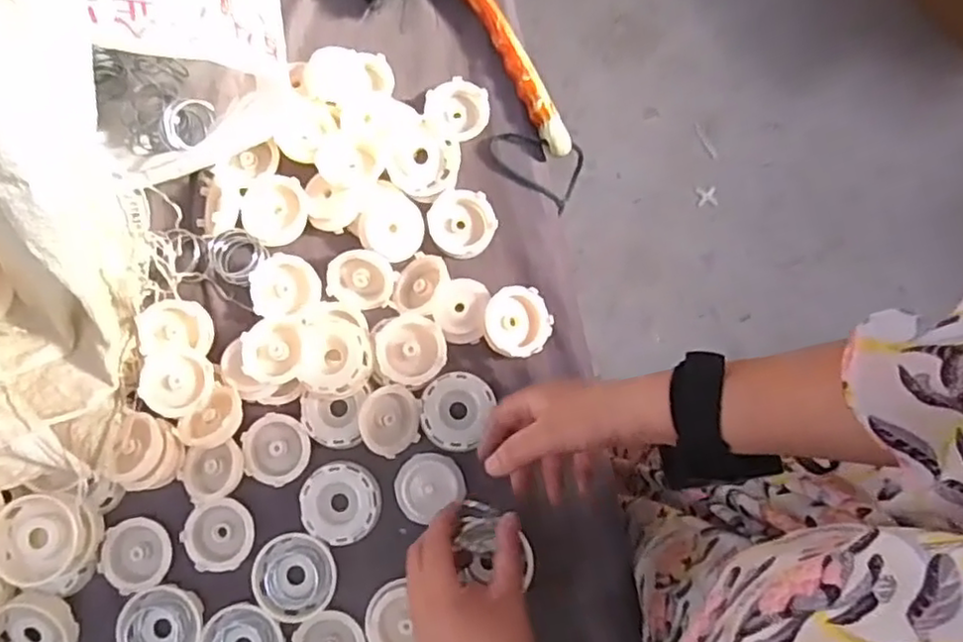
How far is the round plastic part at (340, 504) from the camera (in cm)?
50.5
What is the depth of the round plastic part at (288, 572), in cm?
50.1
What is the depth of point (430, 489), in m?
0.501
